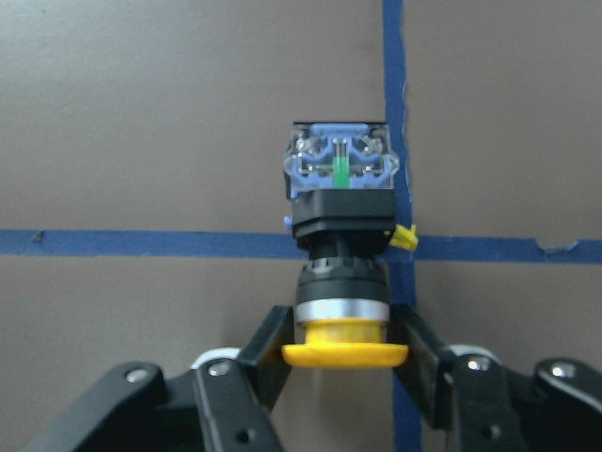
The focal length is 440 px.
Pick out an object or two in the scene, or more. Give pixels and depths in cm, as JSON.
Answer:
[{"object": "brown paper bench", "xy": [142, 113], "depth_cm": 17.6}]

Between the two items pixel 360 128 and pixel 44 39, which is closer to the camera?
pixel 360 128

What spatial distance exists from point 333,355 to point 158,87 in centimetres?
12.8

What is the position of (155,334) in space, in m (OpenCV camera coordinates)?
(-0.053, 0.038, 0.153)

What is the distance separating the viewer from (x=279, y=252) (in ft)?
0.531

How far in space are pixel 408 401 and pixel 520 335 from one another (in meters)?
0.062

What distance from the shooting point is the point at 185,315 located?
155 millimetres

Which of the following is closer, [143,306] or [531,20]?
[143,306]

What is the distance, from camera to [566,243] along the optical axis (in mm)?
165

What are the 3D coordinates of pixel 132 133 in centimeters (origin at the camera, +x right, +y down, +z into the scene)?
(-7.0, -3.6, 17.3)

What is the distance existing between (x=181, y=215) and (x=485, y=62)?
141mm

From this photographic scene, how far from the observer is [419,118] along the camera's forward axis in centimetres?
17.8

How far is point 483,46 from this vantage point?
0.617ft

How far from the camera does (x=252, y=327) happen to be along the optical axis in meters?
0.154

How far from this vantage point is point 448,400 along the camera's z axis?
98 millimetres

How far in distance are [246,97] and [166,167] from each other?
0.141 ft

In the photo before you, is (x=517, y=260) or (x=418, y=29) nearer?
(x=517, y=260)

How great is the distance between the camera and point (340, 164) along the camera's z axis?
14.0cm
